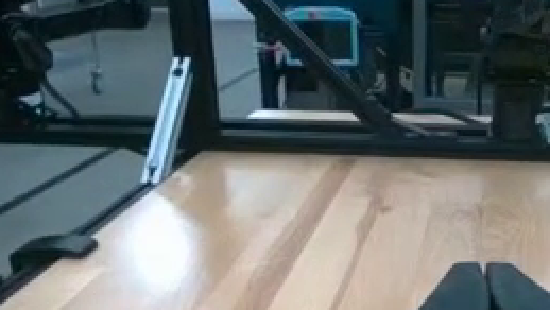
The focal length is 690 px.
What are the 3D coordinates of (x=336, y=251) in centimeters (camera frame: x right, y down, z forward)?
(5.0, 7.7, 54.3)

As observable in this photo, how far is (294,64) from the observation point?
2849mm

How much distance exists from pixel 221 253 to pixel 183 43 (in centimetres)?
30.3

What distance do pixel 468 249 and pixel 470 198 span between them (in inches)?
4.36

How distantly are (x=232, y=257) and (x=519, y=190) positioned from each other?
0.284 meters

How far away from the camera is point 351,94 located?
0.752 meters

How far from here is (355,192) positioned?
2.169 ft

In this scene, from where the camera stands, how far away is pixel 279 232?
0.589 m

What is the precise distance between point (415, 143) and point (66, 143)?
0.412 meters

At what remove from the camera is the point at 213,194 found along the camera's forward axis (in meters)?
0.683

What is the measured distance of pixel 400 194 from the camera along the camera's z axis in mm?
646

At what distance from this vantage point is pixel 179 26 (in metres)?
0.777

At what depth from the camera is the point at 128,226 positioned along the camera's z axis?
625mm

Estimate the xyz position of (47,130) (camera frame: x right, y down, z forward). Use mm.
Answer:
(-257, -28, 873)

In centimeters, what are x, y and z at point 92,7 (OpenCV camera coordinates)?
(-20.8, -17.4, 87.4)

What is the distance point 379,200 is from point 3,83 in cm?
48.2

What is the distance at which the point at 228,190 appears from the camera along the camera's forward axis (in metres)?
0.693

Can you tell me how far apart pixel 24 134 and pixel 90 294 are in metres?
0.420
